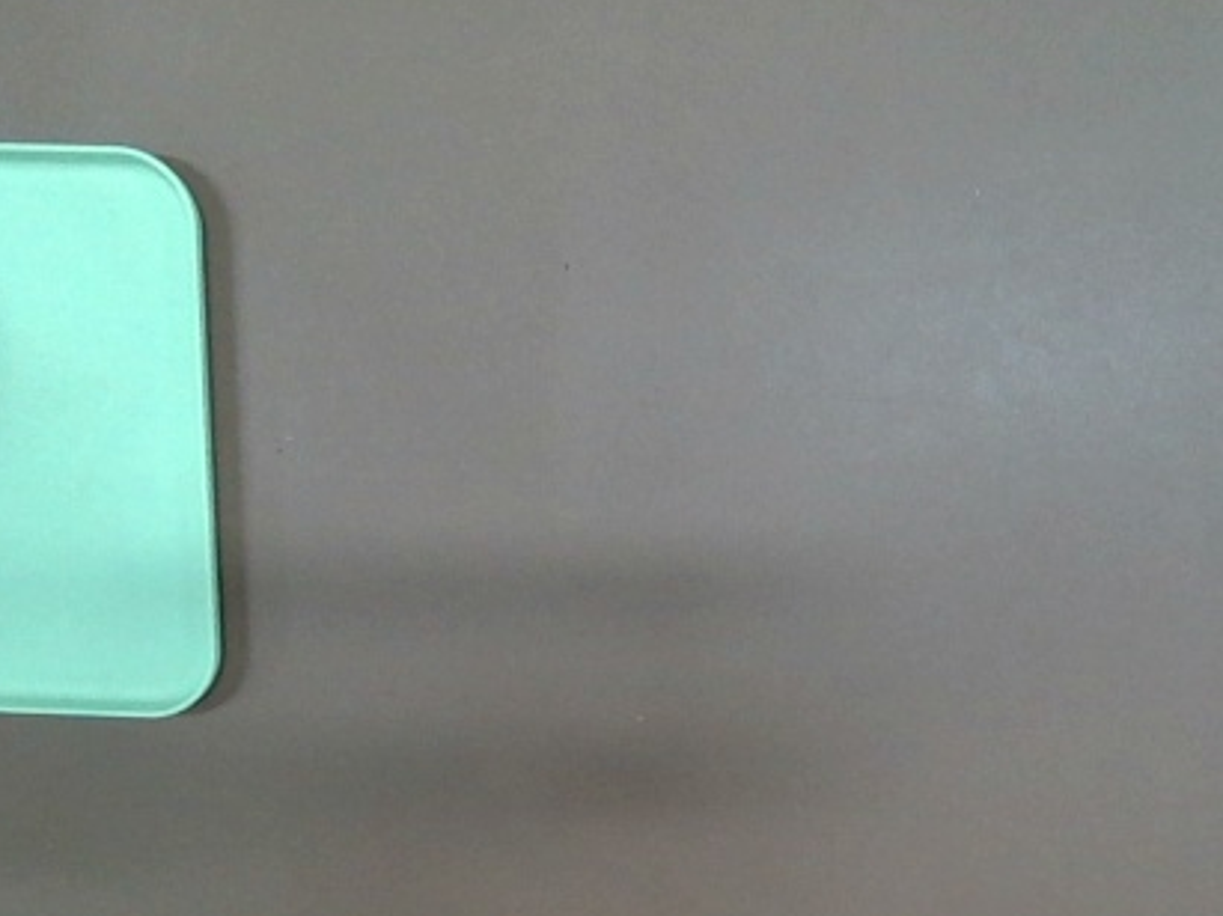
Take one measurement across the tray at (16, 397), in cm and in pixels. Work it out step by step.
True size ≈ 26.6 cm
Edge pixels: (20, 147), (20, 709)
Size in the image = 709 - 147 = 562 px
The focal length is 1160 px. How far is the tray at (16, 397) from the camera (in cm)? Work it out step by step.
Distance = focal length * true size / size in the image = 1160 * 26.6 / 562 = 54.9 cm
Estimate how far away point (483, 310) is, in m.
0.533
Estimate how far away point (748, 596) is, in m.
0.550
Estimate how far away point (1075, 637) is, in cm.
54.8
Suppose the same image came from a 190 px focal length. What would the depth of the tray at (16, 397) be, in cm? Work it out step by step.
Distance = focal length * true size / size in the image = 190 * 26.6 / 562 = 9.0 cm
